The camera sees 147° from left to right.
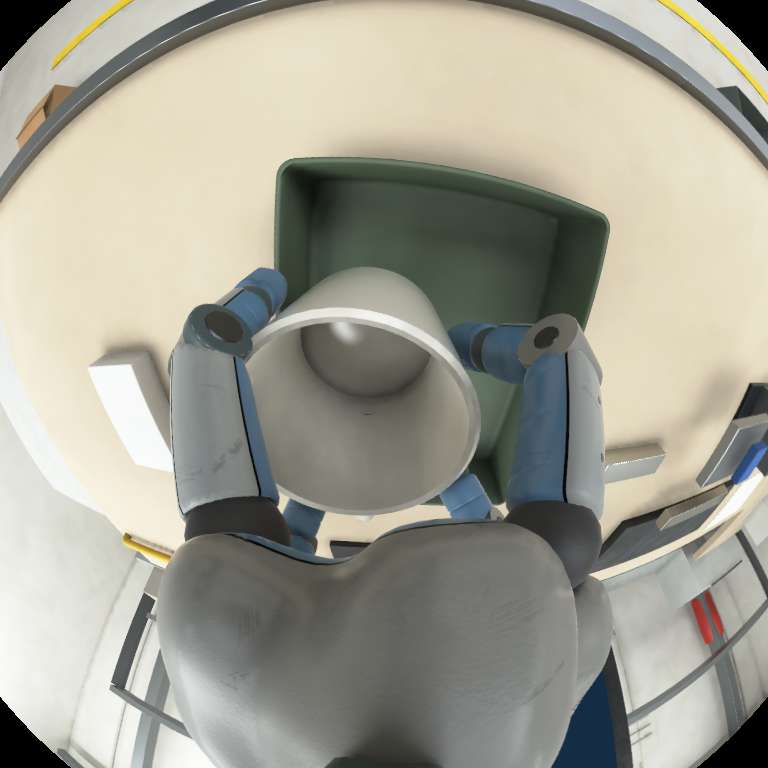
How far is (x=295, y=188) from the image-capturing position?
0.151 metres

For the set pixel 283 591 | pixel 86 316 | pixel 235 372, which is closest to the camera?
pixel 283 591

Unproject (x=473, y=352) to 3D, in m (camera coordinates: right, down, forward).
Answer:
(0.034, -0.012, 0.111)

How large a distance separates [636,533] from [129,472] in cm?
101.4

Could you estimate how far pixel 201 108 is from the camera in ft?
0.459

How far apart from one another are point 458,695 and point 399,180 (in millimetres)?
229

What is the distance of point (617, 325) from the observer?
22.9cm

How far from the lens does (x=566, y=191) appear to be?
0.572ft

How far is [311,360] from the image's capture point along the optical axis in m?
0.178

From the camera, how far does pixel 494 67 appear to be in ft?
0.407

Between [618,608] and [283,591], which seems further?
[618,608]

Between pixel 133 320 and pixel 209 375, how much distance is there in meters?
0.305

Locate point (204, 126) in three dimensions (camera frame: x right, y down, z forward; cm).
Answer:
(-15.0, -21.6, 15.0)

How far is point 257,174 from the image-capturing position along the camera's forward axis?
0.587 feet

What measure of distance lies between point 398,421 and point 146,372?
11.31 inches

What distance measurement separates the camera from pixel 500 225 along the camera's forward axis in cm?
19.3

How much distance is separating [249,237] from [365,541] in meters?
0.431

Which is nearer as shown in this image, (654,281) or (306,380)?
(306,380)

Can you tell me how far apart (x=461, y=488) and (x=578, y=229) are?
190mm

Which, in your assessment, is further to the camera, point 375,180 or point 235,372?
point 375,180

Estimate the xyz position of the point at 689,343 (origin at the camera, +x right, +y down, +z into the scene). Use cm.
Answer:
(37.9, -5.0, 22.8)

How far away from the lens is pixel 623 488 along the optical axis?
361 millimetres

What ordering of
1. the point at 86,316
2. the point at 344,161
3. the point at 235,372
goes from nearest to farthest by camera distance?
the point at 235,372, the point at 344,161, the point at 86,316
